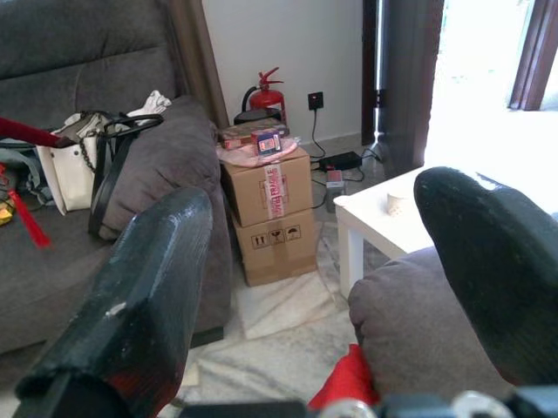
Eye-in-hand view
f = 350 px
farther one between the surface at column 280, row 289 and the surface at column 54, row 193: the surface at column 280, row 289
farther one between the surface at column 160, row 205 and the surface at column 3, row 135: the surface at column 3, row 135
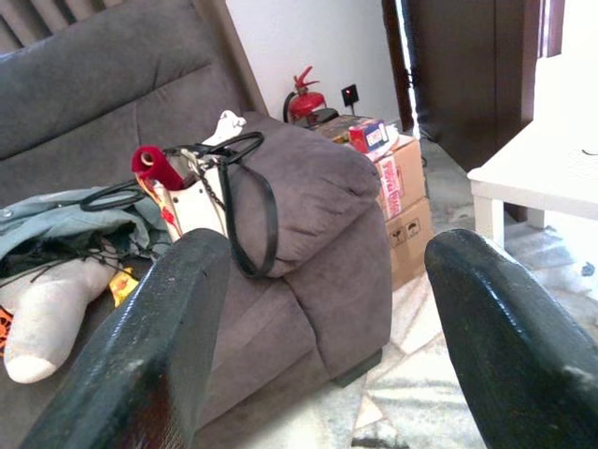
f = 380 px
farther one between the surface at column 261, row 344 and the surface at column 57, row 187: the surface at column 57, row 187
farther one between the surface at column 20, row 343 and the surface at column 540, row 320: the surface at column 20, row 343
